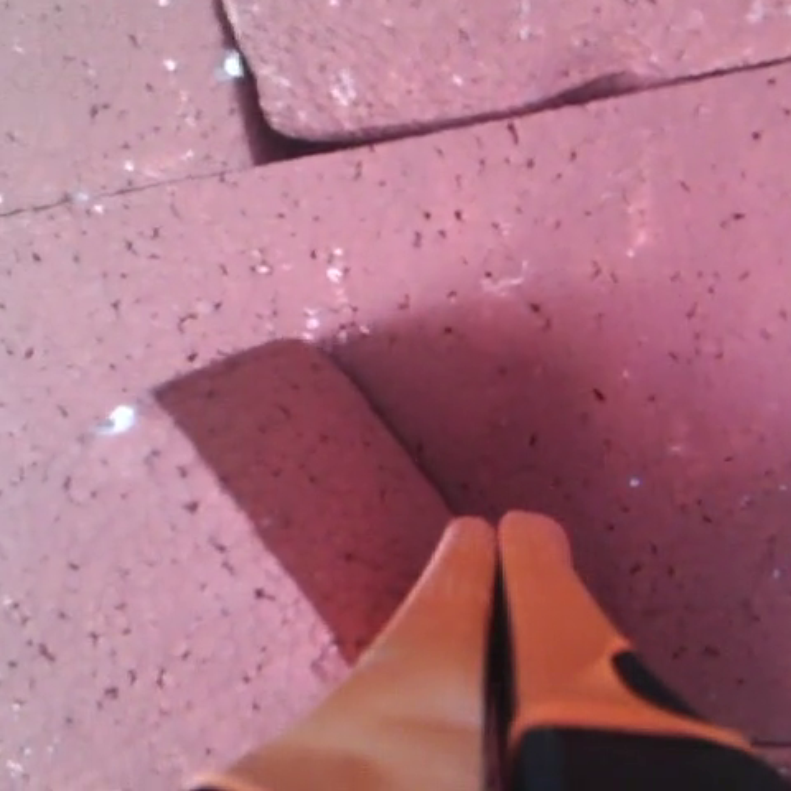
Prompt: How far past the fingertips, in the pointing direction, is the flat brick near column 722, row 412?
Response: 2.7 cm.

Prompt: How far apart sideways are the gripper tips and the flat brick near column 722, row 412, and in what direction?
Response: Right 3.9 cm.

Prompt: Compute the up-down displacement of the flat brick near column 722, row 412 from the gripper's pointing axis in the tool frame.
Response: Up 1.4 cm.

